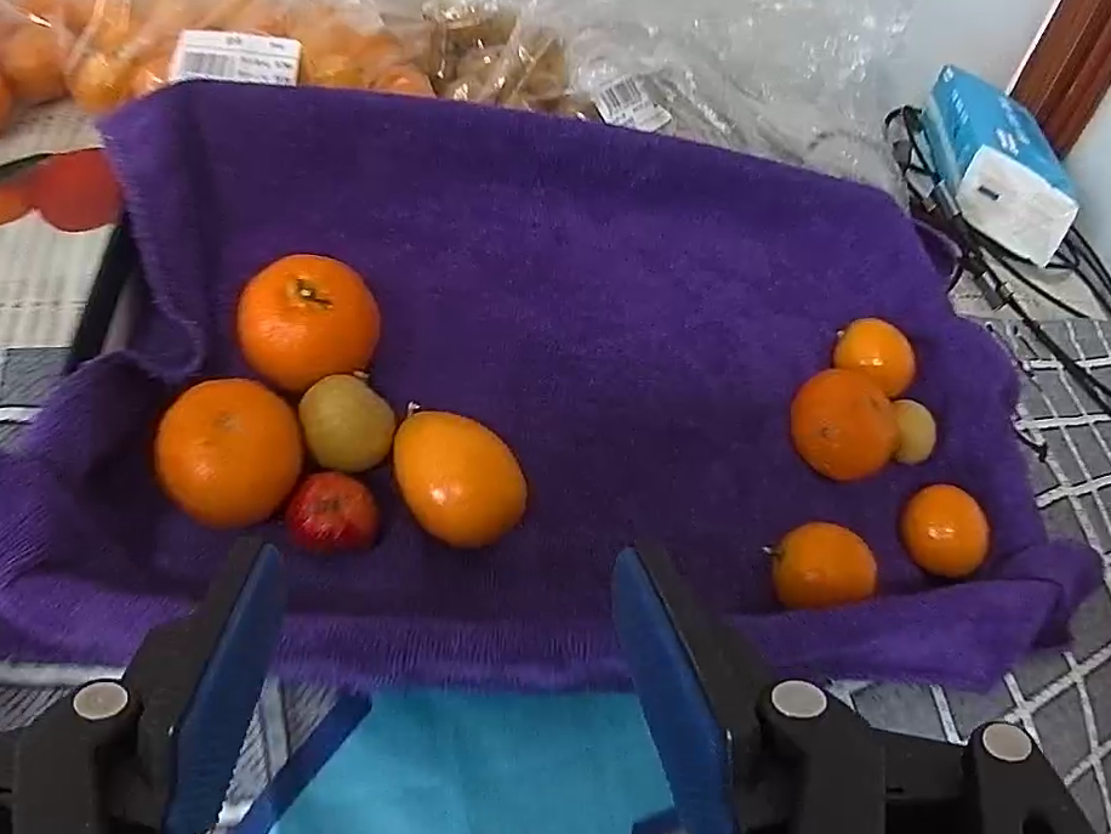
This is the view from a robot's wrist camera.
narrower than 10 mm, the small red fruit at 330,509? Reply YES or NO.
NO

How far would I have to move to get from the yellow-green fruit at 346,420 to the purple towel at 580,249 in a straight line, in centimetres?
13

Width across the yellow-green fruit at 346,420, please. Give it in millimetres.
25

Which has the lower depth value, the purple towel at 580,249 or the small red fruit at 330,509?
small red fruit

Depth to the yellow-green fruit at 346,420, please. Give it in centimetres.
20

